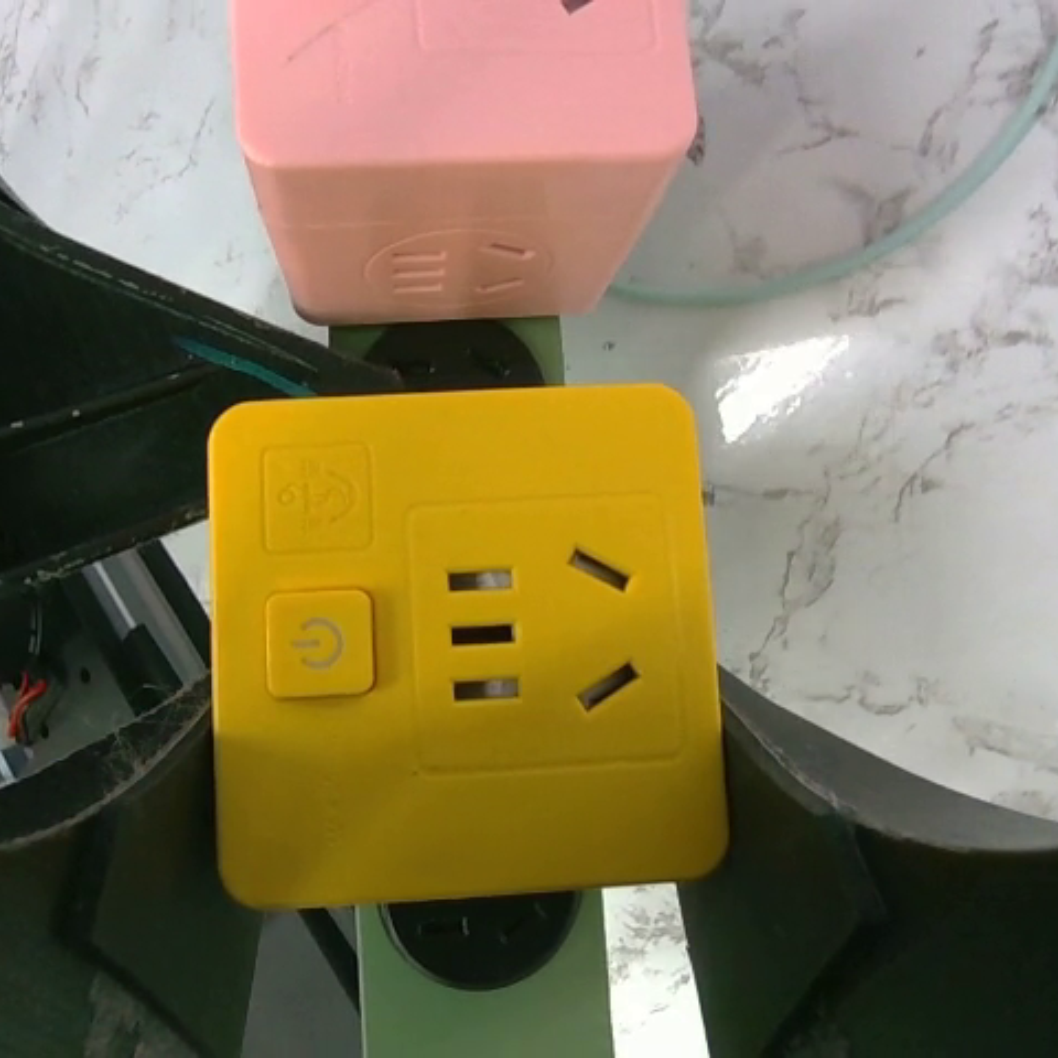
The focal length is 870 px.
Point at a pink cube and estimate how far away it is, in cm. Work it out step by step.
Pixel: (459, 159)
Opposite edges: (247, 162), (677, 162)
Apparent size = 677 - 247 = 430 px
Real size ≈ 5.5 cm
Depth = focal length * real size / apparent size = 870 * 5.5 / 430 = 11.1 cm
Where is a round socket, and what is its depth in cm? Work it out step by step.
Pixel: (479, 946)
Opposite edges: (400, 950), (565, 939)
Apparent size = sqrt((565 - 400)^2 + (950 - 939)^2) = 165 px
Real size ≈ 2.6 cm
Depth = focal length * real size / apparent size = 870 * 2.6 / 165 = 13.7 cm
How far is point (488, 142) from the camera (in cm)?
10.8
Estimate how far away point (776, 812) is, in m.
0.084
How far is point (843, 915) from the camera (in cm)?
6.9
